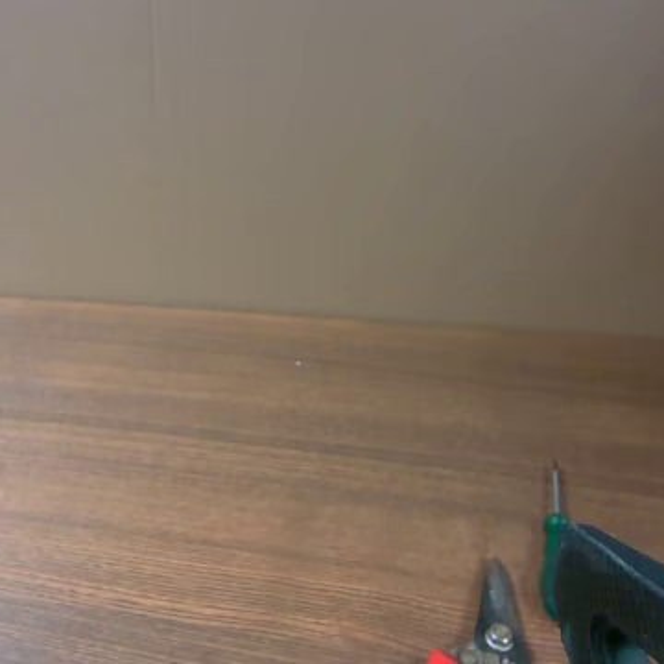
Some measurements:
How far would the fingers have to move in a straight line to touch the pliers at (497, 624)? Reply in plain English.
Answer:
Something like 245 millimetres.
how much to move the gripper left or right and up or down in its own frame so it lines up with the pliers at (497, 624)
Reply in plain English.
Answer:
It's 113 millimetres right and 175 millimetres down in the gripper's frame.
